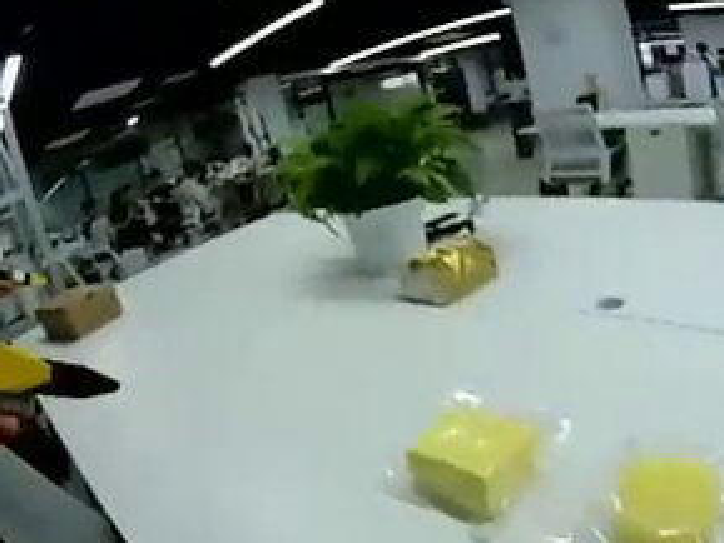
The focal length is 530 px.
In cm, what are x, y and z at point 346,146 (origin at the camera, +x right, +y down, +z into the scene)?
(-2.7, -22.3, 92.1)

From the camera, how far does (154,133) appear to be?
5.798 metres

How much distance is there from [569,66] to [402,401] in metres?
5.546

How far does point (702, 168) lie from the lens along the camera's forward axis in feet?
9.208

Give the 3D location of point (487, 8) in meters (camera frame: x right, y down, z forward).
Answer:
(1.348, -3.017, 5.341)

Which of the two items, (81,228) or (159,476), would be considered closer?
(159,476)

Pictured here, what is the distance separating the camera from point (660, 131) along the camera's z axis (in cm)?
280.9

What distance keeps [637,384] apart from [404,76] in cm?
571.5

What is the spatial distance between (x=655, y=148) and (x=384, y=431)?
10.157 feet

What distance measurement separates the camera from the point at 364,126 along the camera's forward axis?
91.6cm

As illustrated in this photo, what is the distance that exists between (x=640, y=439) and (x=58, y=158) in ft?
20.816

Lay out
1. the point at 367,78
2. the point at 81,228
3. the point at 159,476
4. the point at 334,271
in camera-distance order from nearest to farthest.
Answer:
the point at 159,476
the point at 334,271
the point at 81,228
the point at 367,78

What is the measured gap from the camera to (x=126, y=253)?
16.735ft

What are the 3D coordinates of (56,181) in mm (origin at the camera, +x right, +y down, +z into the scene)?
(-3416, -1139, 5218)

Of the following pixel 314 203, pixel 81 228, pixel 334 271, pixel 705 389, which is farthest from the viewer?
pixel 81 228

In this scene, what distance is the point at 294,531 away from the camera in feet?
1.307

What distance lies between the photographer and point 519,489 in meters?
0.378

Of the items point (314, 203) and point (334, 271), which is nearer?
point (314, 203)

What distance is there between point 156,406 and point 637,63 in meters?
5.739

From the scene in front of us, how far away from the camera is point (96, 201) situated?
551.7cm

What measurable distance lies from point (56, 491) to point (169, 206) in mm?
5383

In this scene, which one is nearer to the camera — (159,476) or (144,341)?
(159,476)

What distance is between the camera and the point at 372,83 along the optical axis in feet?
18.906
